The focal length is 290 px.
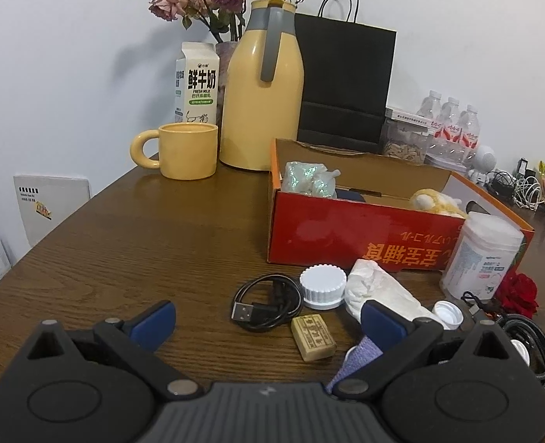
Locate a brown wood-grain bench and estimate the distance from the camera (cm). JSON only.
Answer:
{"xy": [145, 243], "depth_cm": 27.0}

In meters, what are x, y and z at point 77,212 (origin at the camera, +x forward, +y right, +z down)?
(0.306, -0.243, -0.013)

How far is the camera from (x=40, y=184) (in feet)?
2.619

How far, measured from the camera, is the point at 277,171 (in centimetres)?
27.2

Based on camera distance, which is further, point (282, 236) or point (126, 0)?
point (126, 0)

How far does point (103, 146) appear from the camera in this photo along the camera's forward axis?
74.8cm

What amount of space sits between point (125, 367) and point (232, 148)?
454mm

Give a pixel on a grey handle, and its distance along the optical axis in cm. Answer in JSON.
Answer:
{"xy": [272, 48], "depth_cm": 37.7}

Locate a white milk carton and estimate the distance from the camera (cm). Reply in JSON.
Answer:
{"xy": [197, 83], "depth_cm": 51.0}

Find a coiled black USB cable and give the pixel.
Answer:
(266,302)

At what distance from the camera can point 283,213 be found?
23.6 cm

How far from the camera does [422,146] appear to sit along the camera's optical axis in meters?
0.574

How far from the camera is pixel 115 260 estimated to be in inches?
9.38

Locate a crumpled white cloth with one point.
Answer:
[380,293]

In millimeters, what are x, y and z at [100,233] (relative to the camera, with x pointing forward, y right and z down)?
(273, -184, 12)

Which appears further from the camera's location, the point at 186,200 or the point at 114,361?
the point at 186,200

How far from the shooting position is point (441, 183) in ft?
1.497

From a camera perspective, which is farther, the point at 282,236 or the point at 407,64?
the point at 407,64

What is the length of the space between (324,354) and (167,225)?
0.216 meters

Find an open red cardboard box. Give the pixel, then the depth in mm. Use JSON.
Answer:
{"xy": [348, 235], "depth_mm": 246}

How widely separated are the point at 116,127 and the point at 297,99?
555 millimetres

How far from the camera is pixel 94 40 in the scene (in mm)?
600

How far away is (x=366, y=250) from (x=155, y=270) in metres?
0.188
